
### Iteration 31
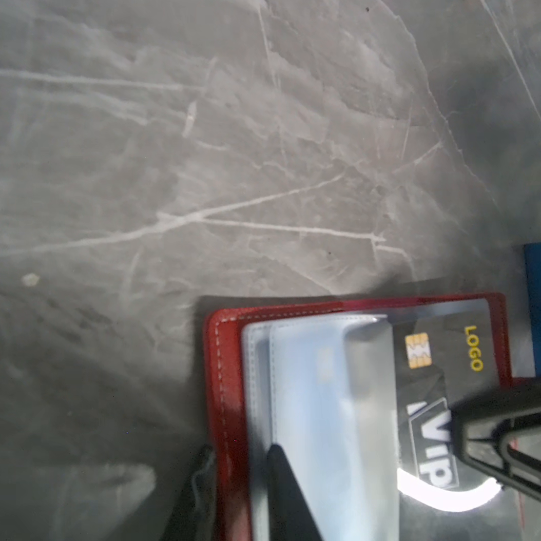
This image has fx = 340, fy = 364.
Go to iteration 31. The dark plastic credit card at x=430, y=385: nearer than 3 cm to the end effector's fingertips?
No.

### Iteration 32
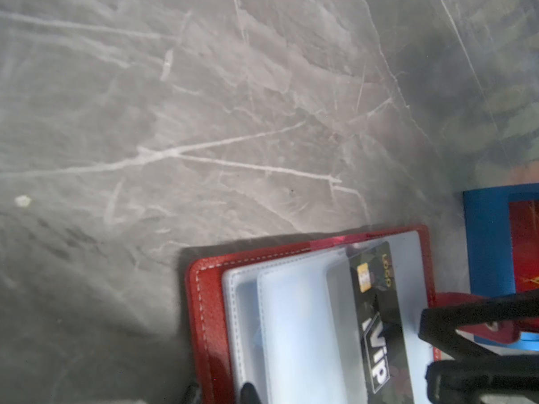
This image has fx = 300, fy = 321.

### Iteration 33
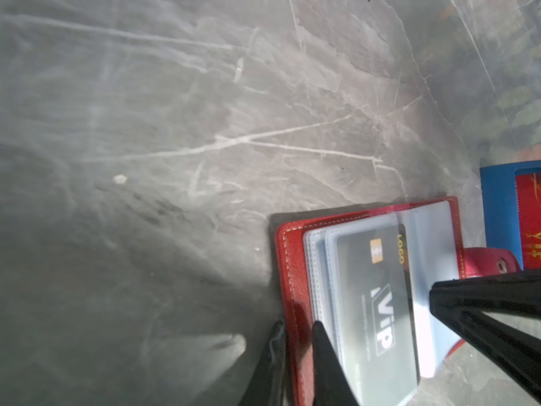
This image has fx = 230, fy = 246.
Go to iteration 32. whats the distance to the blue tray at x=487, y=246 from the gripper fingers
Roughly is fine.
22 cm.
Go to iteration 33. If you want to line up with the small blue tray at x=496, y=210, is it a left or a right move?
Right.
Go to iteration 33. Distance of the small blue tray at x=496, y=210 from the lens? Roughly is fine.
21 cm.
